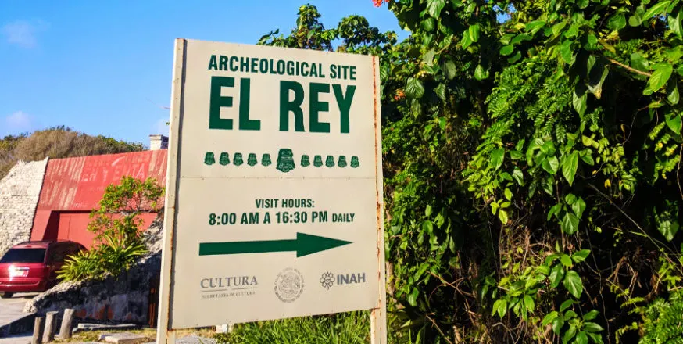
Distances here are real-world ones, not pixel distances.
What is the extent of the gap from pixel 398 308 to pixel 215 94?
3.02 metres

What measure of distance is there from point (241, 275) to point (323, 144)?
997mm

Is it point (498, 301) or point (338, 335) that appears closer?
point (498, 301)

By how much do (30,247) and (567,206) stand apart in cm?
1661

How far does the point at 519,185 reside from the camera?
3.70 meters

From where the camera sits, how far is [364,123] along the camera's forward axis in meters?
3.47

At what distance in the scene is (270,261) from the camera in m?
3.13

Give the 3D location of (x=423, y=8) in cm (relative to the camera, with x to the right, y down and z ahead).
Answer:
(63, -126, 388)

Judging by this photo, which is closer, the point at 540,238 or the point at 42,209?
the point at 540,238

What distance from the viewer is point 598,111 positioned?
302 centimetres

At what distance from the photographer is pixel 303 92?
336 centimetres

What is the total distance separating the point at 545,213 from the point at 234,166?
2260 mm

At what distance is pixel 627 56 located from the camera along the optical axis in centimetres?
313

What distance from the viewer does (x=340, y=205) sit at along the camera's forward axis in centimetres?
333

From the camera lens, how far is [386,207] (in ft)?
19.2

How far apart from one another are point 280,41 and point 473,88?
18.7 feet

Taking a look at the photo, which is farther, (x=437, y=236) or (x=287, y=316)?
(x=437, y=236)

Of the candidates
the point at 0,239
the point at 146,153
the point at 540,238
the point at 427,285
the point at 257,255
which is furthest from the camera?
the point at 0,239

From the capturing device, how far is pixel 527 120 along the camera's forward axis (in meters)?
3.48

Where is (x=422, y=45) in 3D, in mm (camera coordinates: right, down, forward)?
(711, -1110, 4426)

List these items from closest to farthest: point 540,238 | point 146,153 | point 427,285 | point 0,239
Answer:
point 540,238 < point 427,285 < point 146,153 < point 0,239

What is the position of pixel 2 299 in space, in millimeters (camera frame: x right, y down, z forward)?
(-10268, 3849, 15250)

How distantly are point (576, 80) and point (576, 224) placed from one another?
90cm
